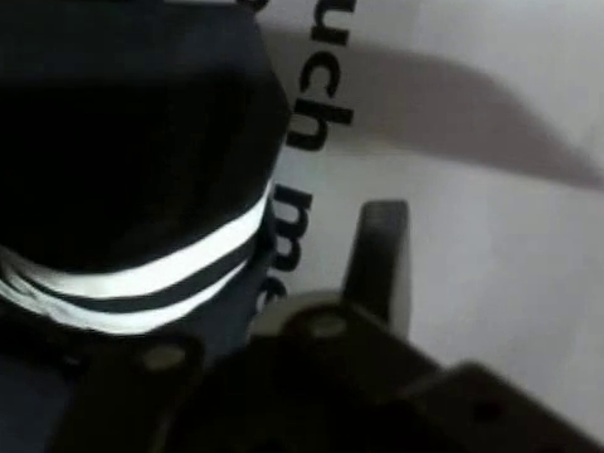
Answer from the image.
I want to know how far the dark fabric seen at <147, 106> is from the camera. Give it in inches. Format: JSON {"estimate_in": 8.7}
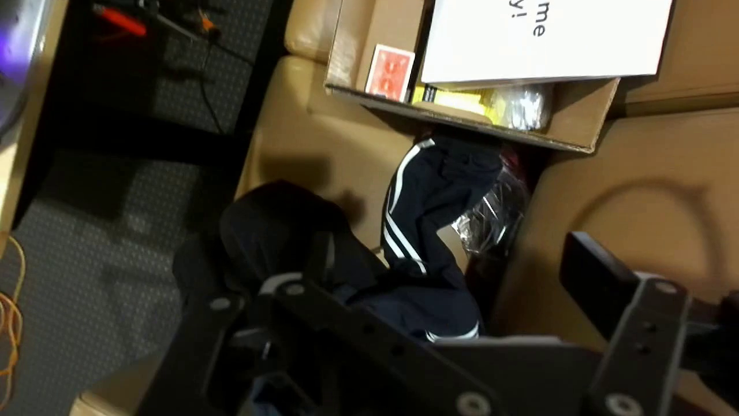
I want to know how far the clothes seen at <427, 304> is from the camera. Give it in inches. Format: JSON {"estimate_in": 20.2}
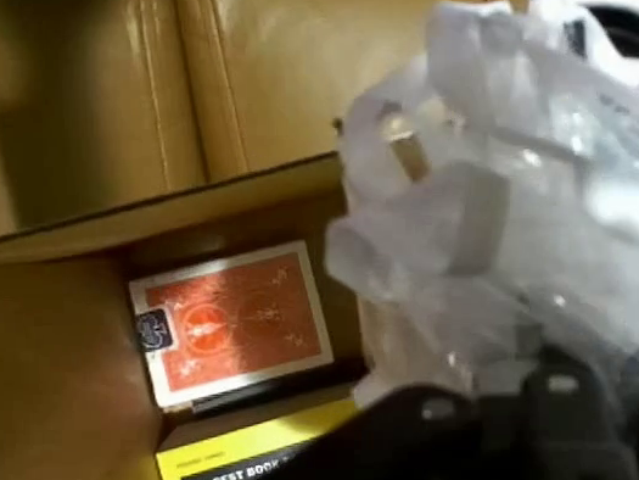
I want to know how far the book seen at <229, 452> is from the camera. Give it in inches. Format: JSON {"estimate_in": 17.5}
